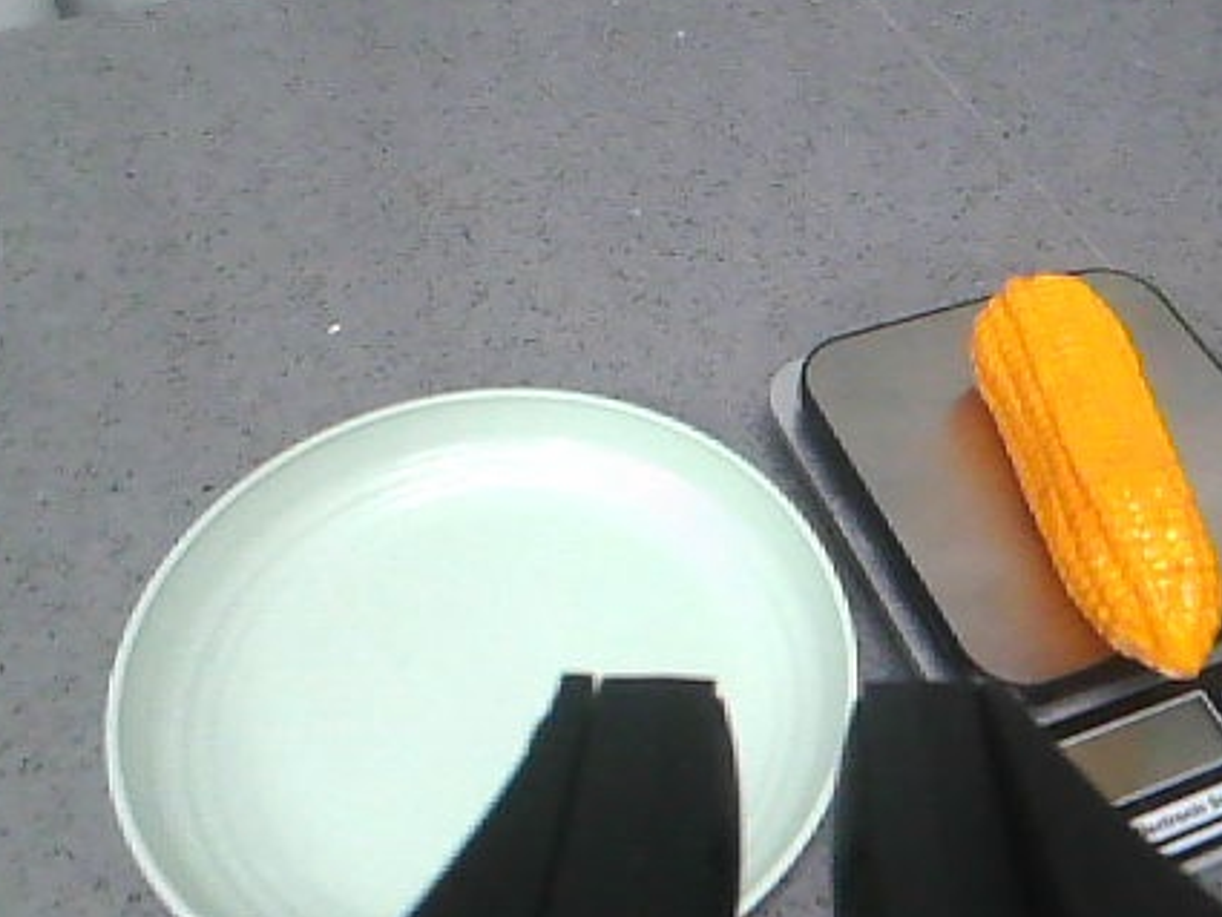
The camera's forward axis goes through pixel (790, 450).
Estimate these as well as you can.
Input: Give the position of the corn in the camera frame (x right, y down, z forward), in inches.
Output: (3.1, -0.9, 16.1)
